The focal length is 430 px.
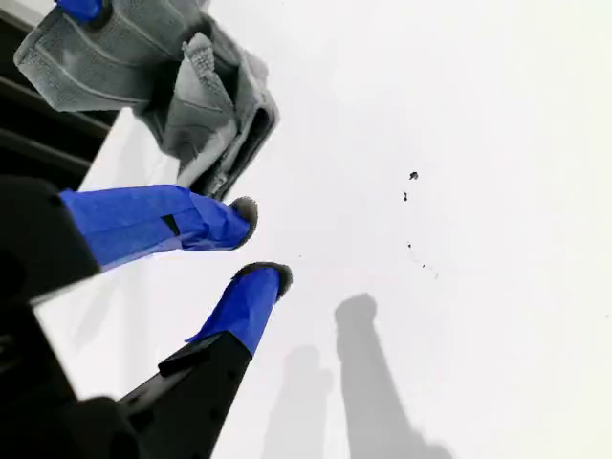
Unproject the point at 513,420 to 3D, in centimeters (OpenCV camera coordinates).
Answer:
(5.1, 4.8, 10.9)

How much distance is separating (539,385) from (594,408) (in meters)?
0.012

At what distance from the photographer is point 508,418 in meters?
0.110

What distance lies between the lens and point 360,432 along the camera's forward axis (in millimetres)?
141

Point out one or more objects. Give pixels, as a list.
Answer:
- folded towel (197,99)

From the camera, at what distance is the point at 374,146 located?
0.176 meters

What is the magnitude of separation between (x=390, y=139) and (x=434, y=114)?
0.020 metres

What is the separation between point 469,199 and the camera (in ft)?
0.458

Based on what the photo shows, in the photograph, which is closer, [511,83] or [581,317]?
[581,317]

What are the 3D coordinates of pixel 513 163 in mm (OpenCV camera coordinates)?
(62, -20, 132)

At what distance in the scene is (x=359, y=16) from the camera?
21.1 cm

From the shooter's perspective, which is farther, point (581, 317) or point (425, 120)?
point (425, 120)

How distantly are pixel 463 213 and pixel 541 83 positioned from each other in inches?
1.79

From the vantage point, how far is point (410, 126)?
165mm

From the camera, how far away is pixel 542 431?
104 mm

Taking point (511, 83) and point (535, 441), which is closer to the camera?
point (535, 441)

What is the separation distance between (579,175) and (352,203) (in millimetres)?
84

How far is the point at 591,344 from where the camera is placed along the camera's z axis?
4.03 inches
